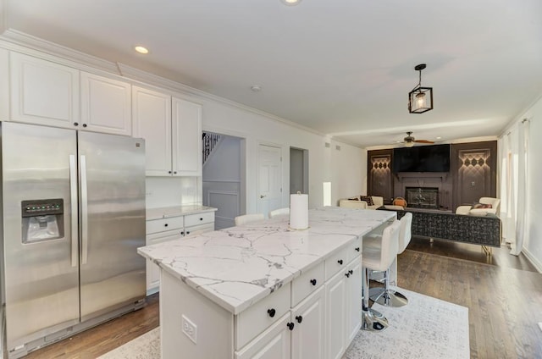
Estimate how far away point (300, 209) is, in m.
1.969
